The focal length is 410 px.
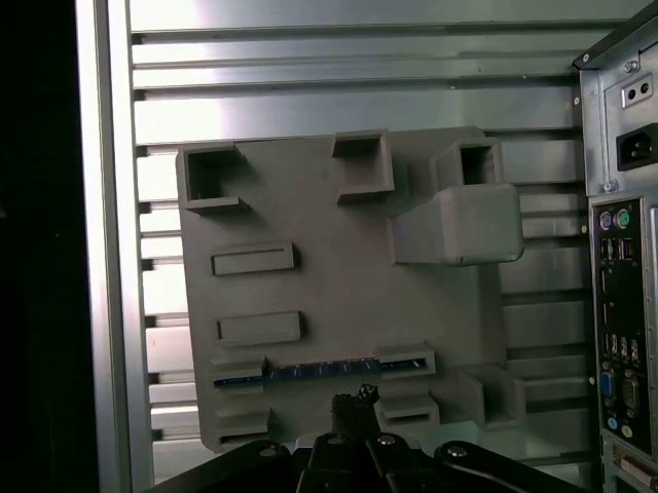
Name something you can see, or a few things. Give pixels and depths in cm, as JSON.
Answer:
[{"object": "case", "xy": [622, 307], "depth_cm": 25.8}, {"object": "tray", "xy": [339, 288], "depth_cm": 28.1}]

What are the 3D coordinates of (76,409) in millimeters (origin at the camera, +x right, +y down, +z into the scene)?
(-653, 410, 1048)

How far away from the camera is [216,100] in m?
0.285

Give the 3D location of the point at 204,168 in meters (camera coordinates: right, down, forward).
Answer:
(-0.082, -0.055, 0.270)

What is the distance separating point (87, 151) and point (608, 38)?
1.164 feet

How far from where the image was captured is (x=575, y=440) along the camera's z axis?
0.296 m

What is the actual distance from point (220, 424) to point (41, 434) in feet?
3.576

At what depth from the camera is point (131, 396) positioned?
28.1 centimetres

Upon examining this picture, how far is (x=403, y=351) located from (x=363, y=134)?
0.140m

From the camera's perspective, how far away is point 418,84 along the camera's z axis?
0.291 meters

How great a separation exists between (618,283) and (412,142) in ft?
0.536

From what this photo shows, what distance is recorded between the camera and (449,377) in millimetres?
285

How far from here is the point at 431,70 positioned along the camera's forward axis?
0.958ft

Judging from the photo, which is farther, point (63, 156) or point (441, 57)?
point (63, 156)

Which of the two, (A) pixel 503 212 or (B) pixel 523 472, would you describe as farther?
(A) pixel 503 212

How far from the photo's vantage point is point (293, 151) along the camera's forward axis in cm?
28.0

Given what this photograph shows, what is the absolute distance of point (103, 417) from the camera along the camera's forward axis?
0.279m
